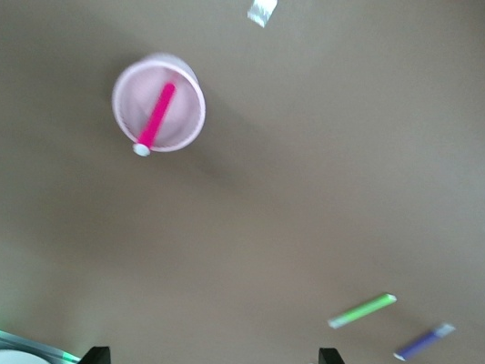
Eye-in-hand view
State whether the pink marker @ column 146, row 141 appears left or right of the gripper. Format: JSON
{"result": "left"}
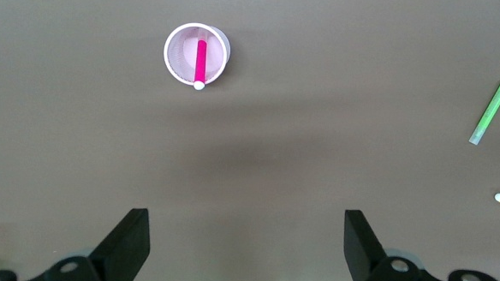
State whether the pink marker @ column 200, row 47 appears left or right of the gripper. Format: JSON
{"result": "left"}
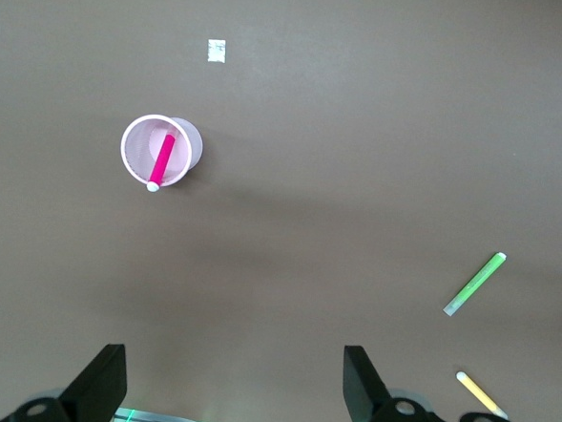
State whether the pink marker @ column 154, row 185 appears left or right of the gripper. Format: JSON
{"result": "left"}
